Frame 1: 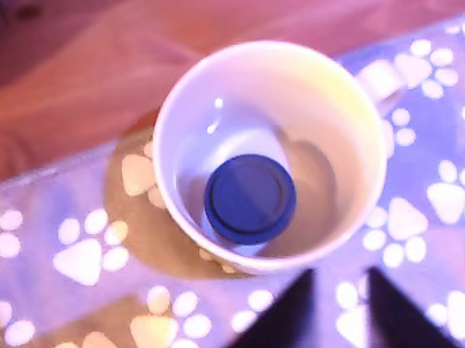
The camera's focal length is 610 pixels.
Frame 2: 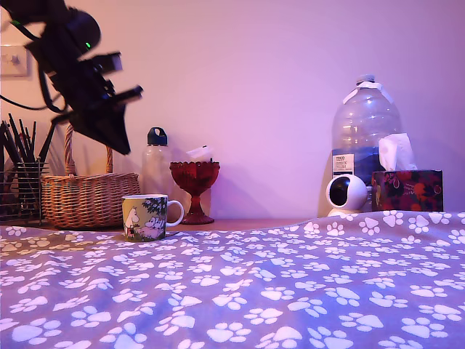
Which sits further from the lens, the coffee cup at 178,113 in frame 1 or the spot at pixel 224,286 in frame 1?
The spot at pixel 224,286 in frame 1.

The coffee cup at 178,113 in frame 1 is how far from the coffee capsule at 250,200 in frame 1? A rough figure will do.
6 cm.

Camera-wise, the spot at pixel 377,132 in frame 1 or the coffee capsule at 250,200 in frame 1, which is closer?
The spot at pixel 377,132 in frame 1.

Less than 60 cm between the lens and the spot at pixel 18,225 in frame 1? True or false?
True.

